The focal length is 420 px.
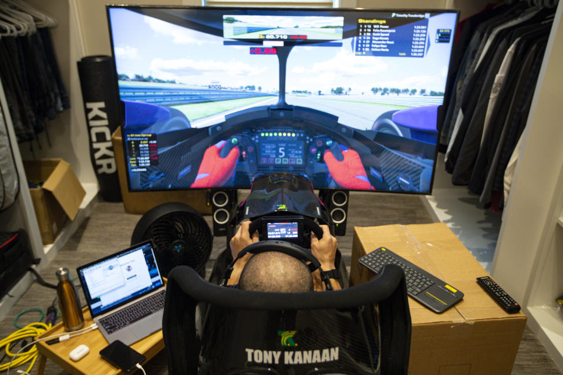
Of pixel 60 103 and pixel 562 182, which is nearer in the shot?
pixel 562 182

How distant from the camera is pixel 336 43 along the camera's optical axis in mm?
2096

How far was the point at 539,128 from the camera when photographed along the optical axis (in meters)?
2.07

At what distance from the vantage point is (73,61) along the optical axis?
3502mm

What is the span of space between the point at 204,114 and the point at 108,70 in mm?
1555

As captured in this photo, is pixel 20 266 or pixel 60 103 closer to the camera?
pixel 20 266

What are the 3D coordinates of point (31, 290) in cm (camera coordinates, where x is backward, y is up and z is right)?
(-260, -63, -154)

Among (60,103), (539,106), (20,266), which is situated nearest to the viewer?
(539,106)

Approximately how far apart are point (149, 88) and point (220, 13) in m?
0.52

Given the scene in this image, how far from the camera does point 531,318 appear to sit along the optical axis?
2.33 metres

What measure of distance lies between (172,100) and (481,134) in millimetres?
1848

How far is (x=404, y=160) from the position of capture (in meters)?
2.29

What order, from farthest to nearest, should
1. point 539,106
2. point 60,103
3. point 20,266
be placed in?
1. point 60,103
2. point 20,266
3. point 539,106

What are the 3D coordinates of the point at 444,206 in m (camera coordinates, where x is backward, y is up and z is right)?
(-3.54, -0.16, 1.37)

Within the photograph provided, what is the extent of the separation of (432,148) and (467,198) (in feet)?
5.43

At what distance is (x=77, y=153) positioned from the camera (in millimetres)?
3770

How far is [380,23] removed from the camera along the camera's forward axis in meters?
2.06

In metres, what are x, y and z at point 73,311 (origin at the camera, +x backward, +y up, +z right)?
(-1.85, -0.54, -0.91)

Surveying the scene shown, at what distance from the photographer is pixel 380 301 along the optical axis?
2.66 feet

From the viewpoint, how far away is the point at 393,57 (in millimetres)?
2102

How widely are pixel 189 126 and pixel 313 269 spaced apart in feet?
3.85

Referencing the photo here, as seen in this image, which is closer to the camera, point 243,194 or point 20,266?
point 20,266

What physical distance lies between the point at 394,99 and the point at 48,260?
8.06 ft
